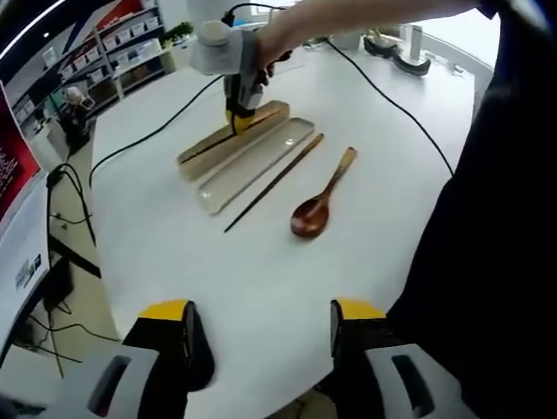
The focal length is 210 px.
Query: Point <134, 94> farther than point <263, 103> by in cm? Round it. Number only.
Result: 29
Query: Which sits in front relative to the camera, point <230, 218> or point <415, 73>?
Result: point <230, 218>
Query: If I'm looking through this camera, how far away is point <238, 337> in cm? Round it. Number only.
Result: 18
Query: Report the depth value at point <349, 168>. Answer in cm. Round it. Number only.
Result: 30
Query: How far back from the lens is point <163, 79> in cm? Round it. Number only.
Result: 78
